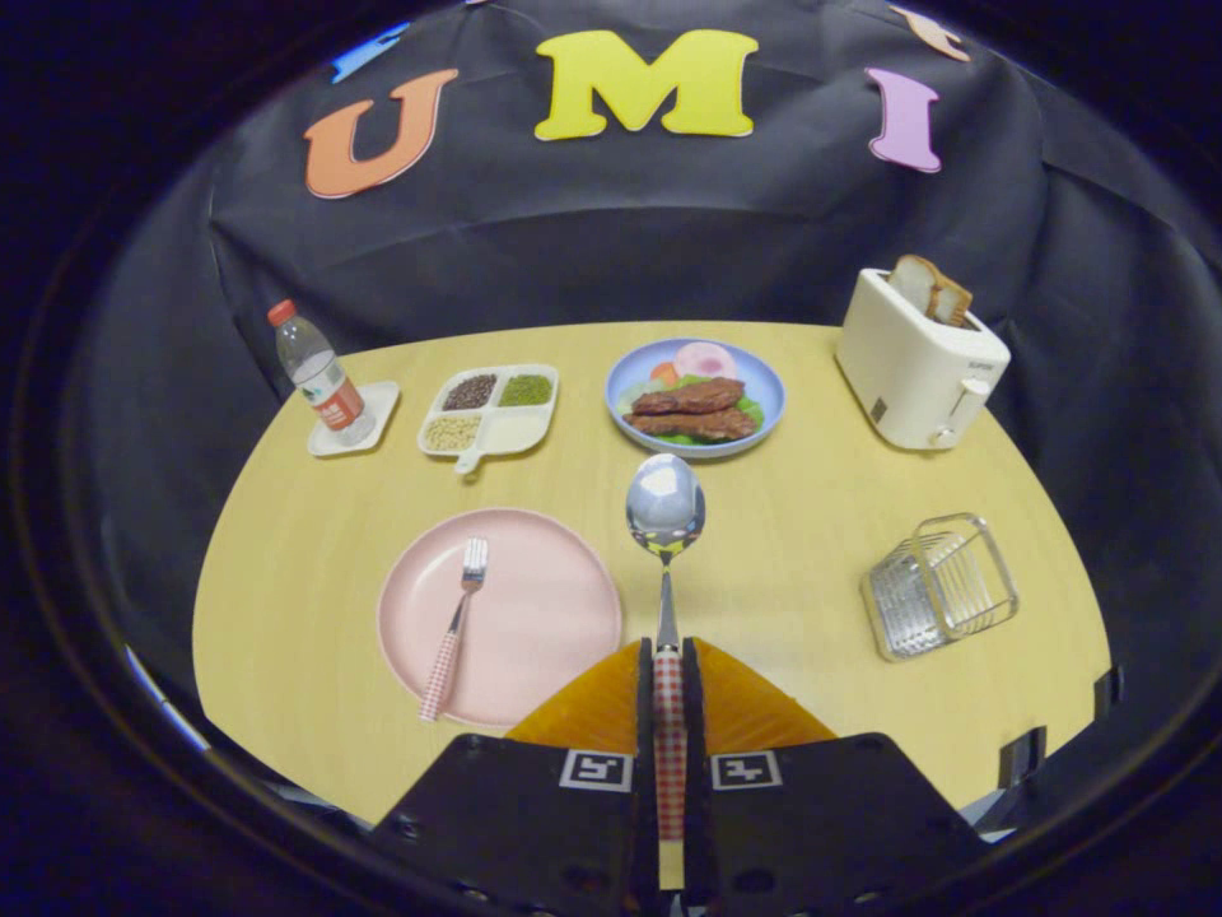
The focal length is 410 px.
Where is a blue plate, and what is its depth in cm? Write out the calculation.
Pixel: (765, 390)
Endpoints: (606, 398), (784, 398)
Size in pixels = 784 - 606 = 178 px
Real size ~ 20.9 cm
Depth = focal length * real size / size in pixels = 410 * 20.9 / 178 = 48.1 cm
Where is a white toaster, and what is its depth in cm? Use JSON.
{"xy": [923, 367], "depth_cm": 34.7}
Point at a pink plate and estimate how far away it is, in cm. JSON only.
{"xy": [544, 609], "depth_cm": 30.2}
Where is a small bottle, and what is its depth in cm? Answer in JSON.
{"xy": [330, 405], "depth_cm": 35.7}
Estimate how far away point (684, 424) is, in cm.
41.5
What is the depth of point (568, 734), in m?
0.075
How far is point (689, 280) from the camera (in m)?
0.667
